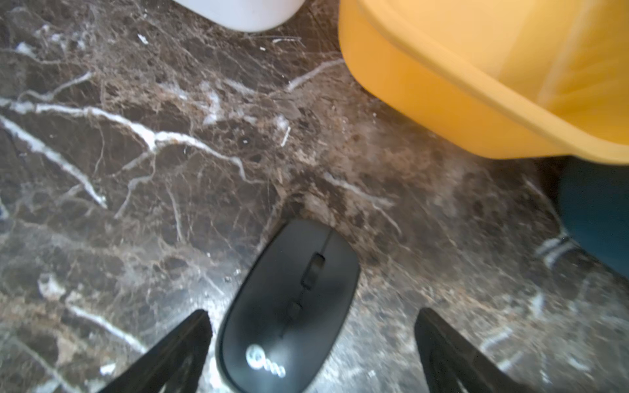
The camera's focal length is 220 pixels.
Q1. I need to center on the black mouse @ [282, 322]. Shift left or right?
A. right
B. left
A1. B.

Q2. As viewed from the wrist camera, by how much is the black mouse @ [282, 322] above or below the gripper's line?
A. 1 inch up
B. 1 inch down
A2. B.

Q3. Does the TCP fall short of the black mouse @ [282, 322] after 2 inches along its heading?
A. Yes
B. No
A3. B.

